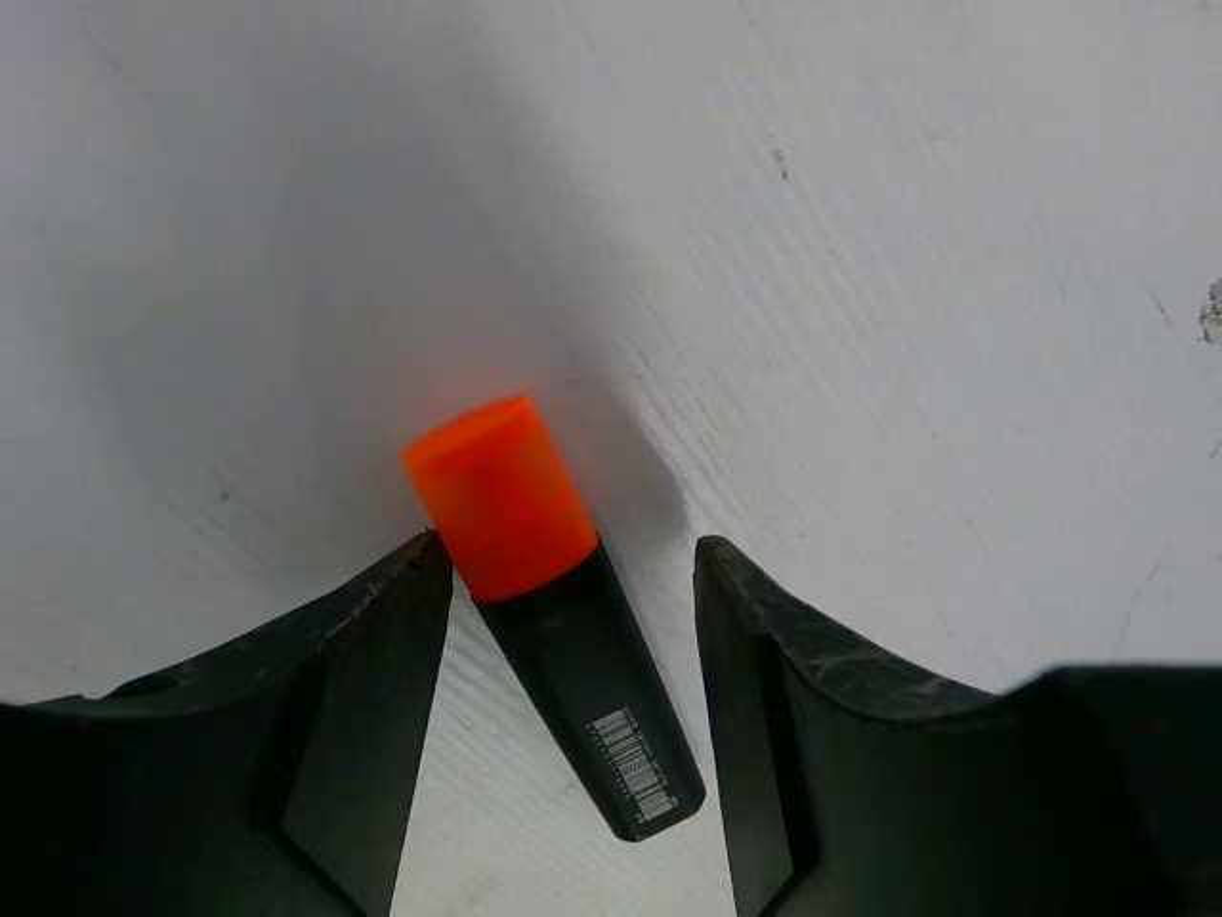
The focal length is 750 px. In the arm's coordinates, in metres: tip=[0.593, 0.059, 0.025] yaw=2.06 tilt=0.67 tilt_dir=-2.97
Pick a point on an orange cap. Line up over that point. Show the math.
Orange cap: pixel (499, 495)
Spot straight below the gripper: (569, 550)
Gap right in the image ≈ -0.014 m
Gap up in the image ≈ 0.016 m
Image right, in the arm's axes = (cos(yaw), sin(yaw)) = (cos(2.06), sin(2.06)) = (-0.470, 0.883)
Image up, in the arm's axes = (-sin(yaw), cos(yaw)) = (-0.883, -0.470)
Move = gap right · image right + gap up · image up = -0.014 · (-0.470, 0.883) + 0.016 · (-0.883, -0.470) = (-0.008, -0.020) m
New position = tip + move = (0.593, 0.059) + (-0.008, -0.020) = (0.585, 0.039) m
Length of the move = √((-0.008)² + (-0.020)²) = 0.022 m
Already lined up (within 0.02 m)? 0.022 ≥ 0.02, so no
